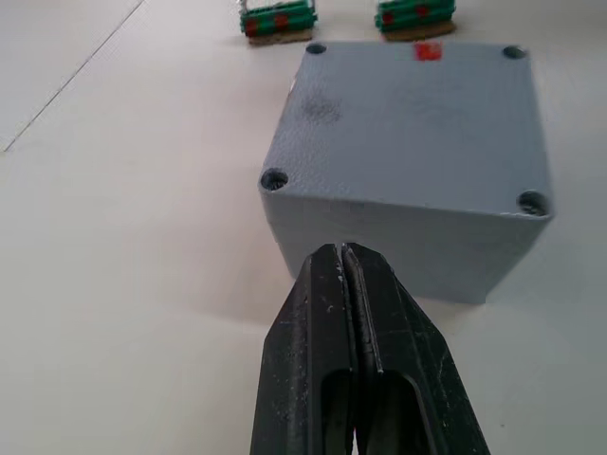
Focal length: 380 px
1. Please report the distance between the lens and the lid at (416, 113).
It's 11.0 centimeters away.
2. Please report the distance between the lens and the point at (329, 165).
It's 10.3 centimeters away.
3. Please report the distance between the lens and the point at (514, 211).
It's 8.9 centimeters away.
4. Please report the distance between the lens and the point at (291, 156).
It's 10.6 centimeters away.
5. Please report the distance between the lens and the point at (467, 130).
It's 10.5 centimeters away.
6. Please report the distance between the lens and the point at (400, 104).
It's 11.3 centimeters away.
